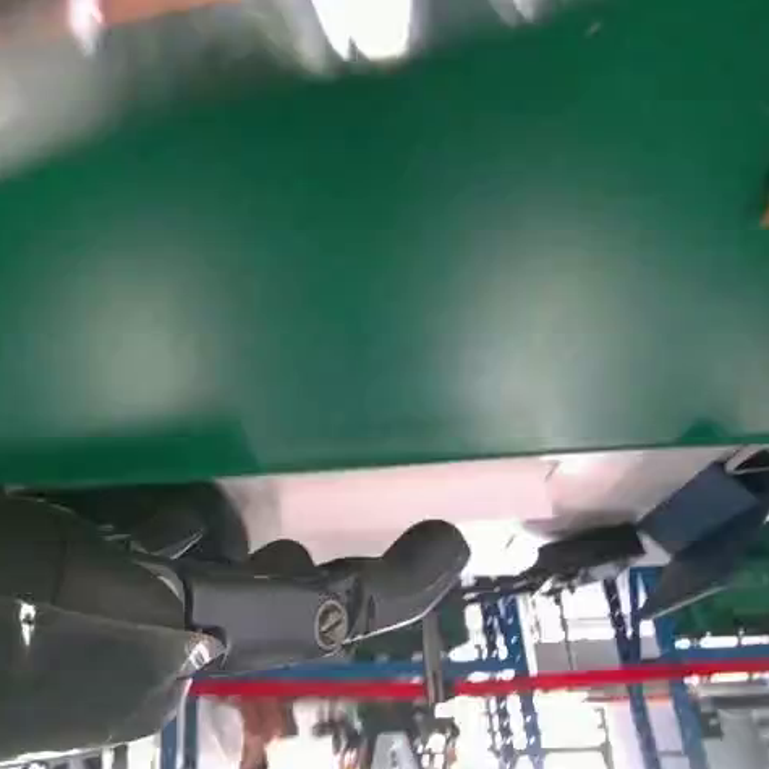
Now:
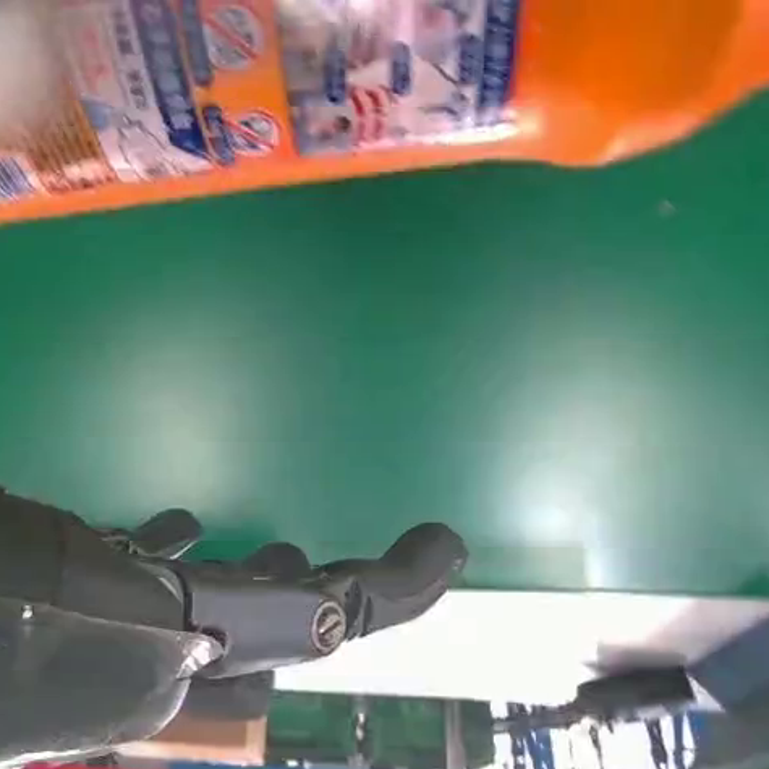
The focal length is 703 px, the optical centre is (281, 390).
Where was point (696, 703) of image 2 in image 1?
[646, 556]
